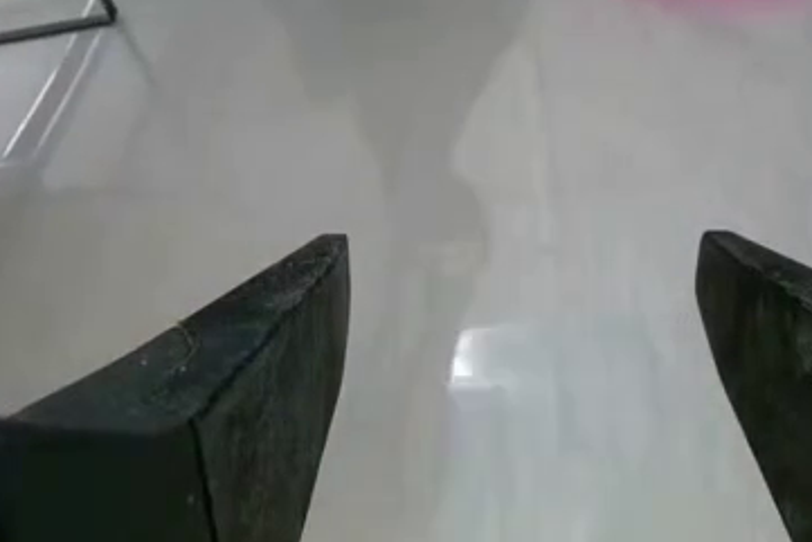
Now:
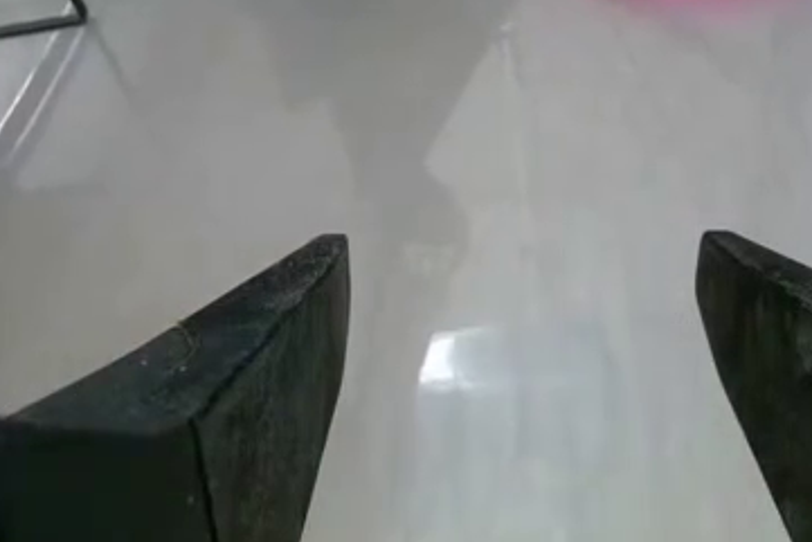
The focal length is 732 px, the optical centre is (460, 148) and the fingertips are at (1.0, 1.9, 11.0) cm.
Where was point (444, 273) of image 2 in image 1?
[469, 271]
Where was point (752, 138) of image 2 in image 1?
[784, 137]
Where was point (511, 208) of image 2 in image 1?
[535, 207]
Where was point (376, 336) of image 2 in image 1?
[406, 336]
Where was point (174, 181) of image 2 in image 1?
[199, 180]
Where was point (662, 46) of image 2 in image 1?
[691, 43]
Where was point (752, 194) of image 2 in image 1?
[781, 194]
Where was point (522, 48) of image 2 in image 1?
[547, 44]
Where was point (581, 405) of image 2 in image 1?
[608, 405]
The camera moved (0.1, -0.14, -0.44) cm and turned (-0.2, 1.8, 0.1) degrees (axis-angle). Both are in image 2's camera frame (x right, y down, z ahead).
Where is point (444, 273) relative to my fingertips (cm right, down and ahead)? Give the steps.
In image 1: (469, 271)
Lens distortion: small
With the camera's turn undone = (469, 271) rotated by (0.2, -1.8, -0.1) degrees = (446, 268)
Disparity in y = 268 - 273 = -5 px, too small to triangulate
Depth ≈ 26.9 cm
Right of the camera = (x - centre x) × depth / focal length = (444 - 460) × 26.9 / 732 = -0.6 cm
Down from the camera = (y - centre y) × depth / focal length = (273 - 148) × 26.9 / 732 = 4.6 cm
From the fingertips = (right, down, depth) - fingertips = (-0.6, 4.6, 26.9) - (1.0, 1.9, 11.0) = (-1.6, 2.7, 15.9) cm
Would closing now pinch that exact spot? no
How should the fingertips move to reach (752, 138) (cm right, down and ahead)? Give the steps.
In image 1: (784, 137)
Lens distortion: small
With the camera's turn undone = (784, 137) rotated by (0.2, -1.8, -0.1) degrees = (757, 134)
Disparity in x = 757 - 752 = 5 px, too small to triangulate
Depth ≈ 29.4 cm
Right of the camera = (x - centre x) × depth / focal length = (752 - 460) × 29.4 / 732 = 11.7 cm
Down from the camera = (y - centre y) × depth / focal length = (138 - 148) × 29.4 / 732 = -0.4 cm
From the fingertips = (right, down, depth) - fingertips = (11.7, -0.4, 29.4) - (1.0, 1.9, 11.0) = (10.7, -2.3, 18.4) cm
Would closing now pinch that exact spot? no
